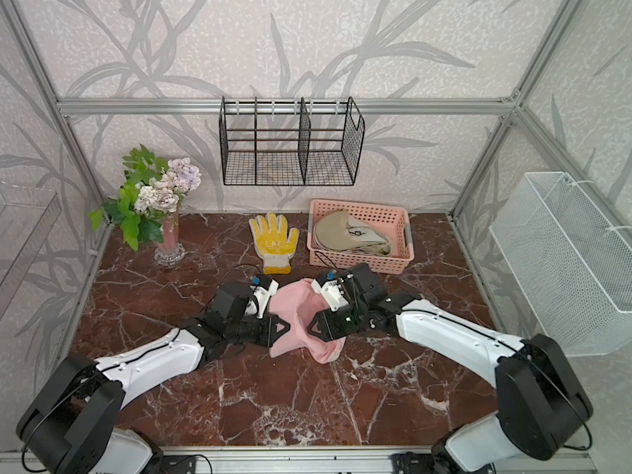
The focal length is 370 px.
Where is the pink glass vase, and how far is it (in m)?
(170, 253), 1.086 m
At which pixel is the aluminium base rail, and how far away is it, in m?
(351, 473), 0.761 m
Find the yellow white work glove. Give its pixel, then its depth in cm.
(273, 244), 113.9 cm
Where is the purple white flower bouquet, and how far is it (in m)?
(154, 189), 0.852 m
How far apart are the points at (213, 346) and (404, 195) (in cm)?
88.2
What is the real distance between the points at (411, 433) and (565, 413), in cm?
41.7
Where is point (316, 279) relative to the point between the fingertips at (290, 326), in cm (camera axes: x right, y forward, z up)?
5.9, -0.9, 10.7
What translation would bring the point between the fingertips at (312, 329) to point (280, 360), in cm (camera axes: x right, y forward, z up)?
-7.4, 4.4, -8.8
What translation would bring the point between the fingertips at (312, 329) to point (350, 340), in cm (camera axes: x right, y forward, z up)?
10.9, 7.8, -4.8
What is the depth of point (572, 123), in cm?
81.4
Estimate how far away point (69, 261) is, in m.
1.070
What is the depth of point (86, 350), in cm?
93.3
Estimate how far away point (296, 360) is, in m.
0.910
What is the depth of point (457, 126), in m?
1.034
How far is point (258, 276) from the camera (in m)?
0.786
